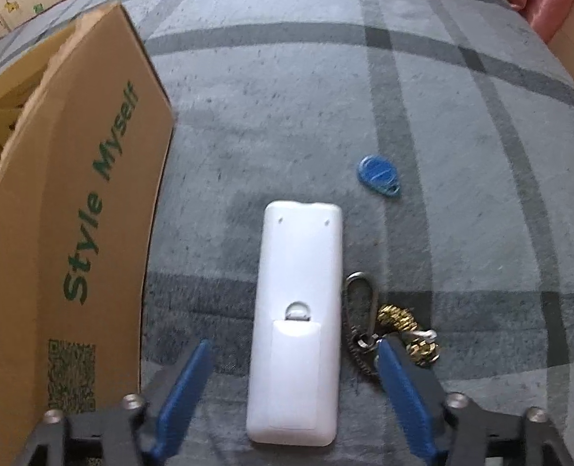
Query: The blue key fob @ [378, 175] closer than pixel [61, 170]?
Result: No.
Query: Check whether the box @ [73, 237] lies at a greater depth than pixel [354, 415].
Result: No.
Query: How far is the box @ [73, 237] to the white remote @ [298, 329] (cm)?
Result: Best guess: 11.4 cm.
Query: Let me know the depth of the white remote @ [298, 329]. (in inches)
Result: Its depth is about 5.5 in.
